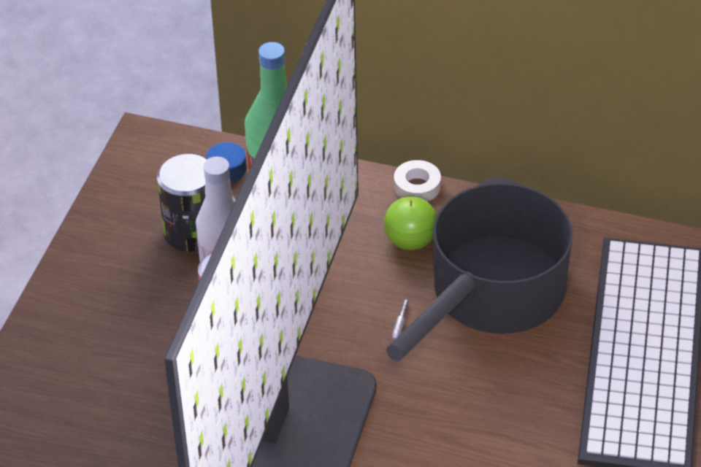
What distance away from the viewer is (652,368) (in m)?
2.363

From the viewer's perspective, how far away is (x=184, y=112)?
408.3 centimetres

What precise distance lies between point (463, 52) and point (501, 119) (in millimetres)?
134

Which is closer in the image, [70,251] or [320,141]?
[320,141]

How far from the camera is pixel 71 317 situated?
2458 mm

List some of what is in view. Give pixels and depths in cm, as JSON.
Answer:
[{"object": "keyboard", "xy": [643, 357], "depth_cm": 237.8}]

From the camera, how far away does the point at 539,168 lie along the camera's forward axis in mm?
3060

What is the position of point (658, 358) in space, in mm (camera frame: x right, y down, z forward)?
(369, 150, 2373)

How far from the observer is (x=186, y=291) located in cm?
248.4

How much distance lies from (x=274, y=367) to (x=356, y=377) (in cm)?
21.6

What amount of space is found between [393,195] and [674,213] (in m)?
0.626

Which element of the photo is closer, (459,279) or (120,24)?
(459,279)

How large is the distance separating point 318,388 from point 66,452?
305 millimetres

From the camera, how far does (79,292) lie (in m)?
2.486

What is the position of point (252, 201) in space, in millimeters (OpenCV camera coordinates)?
(-97, -31, 1949)

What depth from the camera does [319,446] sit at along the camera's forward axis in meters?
2.298

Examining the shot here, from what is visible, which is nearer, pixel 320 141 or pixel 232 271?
pixel 232 271

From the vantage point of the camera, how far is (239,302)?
77.63 inches
